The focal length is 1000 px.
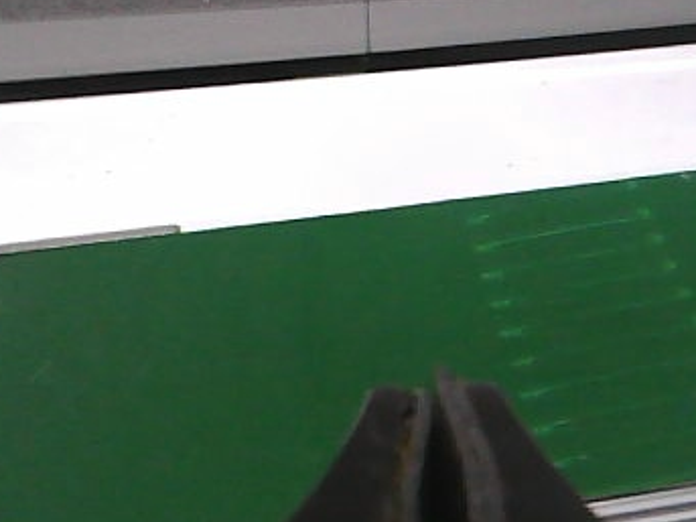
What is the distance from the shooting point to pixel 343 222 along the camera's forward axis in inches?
16.88

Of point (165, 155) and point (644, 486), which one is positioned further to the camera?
point (165, 155)

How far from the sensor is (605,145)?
558 millimetres

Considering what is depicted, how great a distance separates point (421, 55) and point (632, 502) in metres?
0.345

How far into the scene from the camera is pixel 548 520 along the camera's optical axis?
82 mm

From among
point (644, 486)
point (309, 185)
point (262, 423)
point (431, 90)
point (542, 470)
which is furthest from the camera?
point (431, 90)

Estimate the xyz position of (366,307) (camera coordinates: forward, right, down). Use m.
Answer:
(0.397, 0.007, 0.018)

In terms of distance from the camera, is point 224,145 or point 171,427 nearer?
point 171,427

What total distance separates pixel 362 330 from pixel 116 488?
0.105 metres

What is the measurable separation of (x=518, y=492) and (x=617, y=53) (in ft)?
1.867

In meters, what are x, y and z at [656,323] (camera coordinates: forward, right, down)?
(0.387, 0.121, 0.025)

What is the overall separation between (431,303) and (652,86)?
0.274 m

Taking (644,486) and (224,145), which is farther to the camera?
(224,145)

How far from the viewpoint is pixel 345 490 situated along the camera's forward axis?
0.290 ft

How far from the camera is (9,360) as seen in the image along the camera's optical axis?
0.386 m

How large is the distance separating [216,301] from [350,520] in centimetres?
32.3

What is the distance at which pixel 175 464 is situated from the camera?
13.96 inches

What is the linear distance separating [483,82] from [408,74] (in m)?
0.046

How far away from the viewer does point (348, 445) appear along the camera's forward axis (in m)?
0.098

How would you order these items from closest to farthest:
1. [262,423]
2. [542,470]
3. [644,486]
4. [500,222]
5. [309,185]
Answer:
[542,470]
[644,486]
[262,423]
[500,222]
[309,185]

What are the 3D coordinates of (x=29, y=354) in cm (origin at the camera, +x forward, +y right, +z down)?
(38.8, -11.8, 3.5)

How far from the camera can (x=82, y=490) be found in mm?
349

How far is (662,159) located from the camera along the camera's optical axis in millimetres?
549
